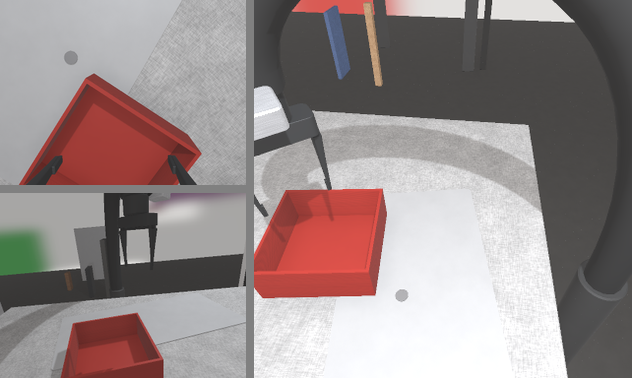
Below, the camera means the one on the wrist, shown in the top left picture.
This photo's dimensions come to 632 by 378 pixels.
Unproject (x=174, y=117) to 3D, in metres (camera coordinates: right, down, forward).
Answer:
(0.096, 0.046, 0.415)

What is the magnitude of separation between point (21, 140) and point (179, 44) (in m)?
0.345

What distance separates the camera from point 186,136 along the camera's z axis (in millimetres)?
391

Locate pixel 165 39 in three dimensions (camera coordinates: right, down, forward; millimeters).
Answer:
(75, -93, 392)

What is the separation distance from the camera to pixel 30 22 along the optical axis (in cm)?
39.0

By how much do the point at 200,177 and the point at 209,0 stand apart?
32.5 cm

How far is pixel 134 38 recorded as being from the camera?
390 millimetres

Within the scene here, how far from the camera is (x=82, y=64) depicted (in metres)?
0.400

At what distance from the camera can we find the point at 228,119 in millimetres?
413

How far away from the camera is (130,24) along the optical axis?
0.386 metres

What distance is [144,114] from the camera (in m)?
0.347

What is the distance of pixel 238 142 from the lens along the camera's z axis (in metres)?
0.420

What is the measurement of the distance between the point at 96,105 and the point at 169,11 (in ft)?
0.684

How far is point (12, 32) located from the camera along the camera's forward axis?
394 mm

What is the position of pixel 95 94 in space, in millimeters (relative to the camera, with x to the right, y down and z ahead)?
(-51, 4, 406)
